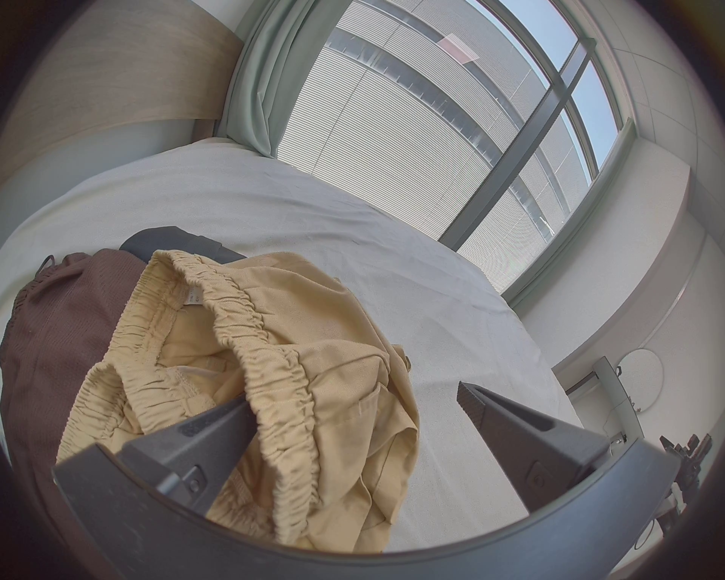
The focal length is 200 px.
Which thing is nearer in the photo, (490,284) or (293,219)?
(293,219)

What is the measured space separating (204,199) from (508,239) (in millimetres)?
1904

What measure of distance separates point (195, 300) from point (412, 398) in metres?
0.218

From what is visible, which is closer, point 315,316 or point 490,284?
point 315,316

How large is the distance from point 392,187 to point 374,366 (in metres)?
1.216

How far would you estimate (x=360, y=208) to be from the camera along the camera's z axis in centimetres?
82.0

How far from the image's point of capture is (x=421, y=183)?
3.669 feet

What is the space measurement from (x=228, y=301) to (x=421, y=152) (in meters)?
1.286

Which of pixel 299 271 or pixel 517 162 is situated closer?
pixel 299 271

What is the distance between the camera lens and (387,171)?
1032 mm

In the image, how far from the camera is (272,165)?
673 millimetres

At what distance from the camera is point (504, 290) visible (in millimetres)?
1727

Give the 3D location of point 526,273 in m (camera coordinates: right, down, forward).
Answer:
(1.588, -0.165, 1.541)

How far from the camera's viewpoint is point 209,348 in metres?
0.130

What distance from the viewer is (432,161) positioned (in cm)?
102.9

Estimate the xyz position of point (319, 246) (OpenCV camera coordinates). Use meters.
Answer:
(-0.088, -0.091, 0.397)

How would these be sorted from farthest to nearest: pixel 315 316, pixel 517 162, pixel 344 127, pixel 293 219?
1. pixel 517 162
2. pixel 344 127
3. pixel 293 219
4. pixel 315 316

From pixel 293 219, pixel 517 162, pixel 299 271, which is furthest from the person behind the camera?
pixel 517 162

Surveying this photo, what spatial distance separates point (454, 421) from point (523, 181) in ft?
5.445

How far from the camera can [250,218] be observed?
336mm

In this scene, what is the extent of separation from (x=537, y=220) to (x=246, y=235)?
2.058 m

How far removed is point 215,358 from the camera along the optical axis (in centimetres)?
13.1

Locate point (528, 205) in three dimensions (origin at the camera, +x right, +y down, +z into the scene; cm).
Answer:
(132.9, -68.1, 119.4)
